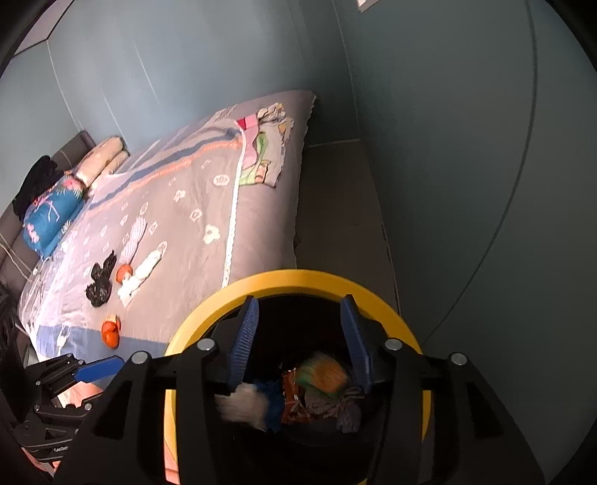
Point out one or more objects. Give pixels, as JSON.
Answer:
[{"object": "blurred white wad", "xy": [243, 404]}, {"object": "wrapper", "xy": [322, 375]}]

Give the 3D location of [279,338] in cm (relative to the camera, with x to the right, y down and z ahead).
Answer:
(-2.8, 12.8, 28.4)

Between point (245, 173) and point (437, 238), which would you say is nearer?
point (437, 238)

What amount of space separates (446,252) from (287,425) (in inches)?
15.91

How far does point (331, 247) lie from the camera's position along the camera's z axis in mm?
961

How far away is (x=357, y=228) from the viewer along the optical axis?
991 mm

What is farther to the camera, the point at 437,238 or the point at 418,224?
the point at 418,224

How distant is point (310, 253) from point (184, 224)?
1.904 ft

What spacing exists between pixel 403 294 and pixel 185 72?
6.258 feet

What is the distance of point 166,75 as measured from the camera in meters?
1.173

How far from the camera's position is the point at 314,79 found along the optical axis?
4.067 feet

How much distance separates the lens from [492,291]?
17.5 centimetres

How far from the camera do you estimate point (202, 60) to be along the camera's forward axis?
1.122 metres

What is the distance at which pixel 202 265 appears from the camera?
1.238 feet

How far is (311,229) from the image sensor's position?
3.481 feet

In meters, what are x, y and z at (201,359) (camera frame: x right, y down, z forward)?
(-0.034, 0.041, 0.067)

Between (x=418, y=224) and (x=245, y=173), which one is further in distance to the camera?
(x=245, y=173)

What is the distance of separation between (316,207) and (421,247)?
2.432ft
